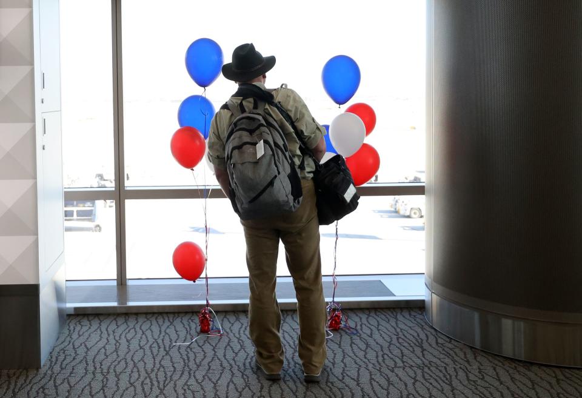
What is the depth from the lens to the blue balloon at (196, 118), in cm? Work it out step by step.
Edges: (179, 105), (211, 121)
Actual size across the line of sight ≈ 21.7 cm
Apparent size = sqrt((211 - 179)^2 + (121 - 105)^2) = 36 px
Focal length ≈ 620 px
Depth = focal length * actual size / apparent size = 620 * 21.7 / 36 = 373.7 cm
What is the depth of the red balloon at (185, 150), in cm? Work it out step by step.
Edges: (188, 126), (188, 169)
Actual size across the line of sight ≈ 25.5 cm
Apparent size = 169 - 126 = 43 px
Depth = focal length * actual size / apparent size = 620 * 25.5 / 43 = 367.7 cm
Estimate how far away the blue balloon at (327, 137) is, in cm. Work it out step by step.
Edges: (323, 124), (332, 153)
Actual size across the line of sight ≈ 17.9 cm
Apparent size = sqrt((332 - 323)^2 + (153 - 124)^2) = 30 px
Depth = focal length * actual size / apparent size = 620 * 17.9 / 30 = 369.9 cm
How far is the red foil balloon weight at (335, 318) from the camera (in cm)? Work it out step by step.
Edges: (335, 309), (334, 330)
Actual size across the line of sight ≈ 13.7 cm
Apparent size = sqrt((335 - 334)^2 + (330 - 309)^2) = 21 px
Depth = focal length * actual size / apparent size = 620 * 13.7 / 21 = 404.5 cm
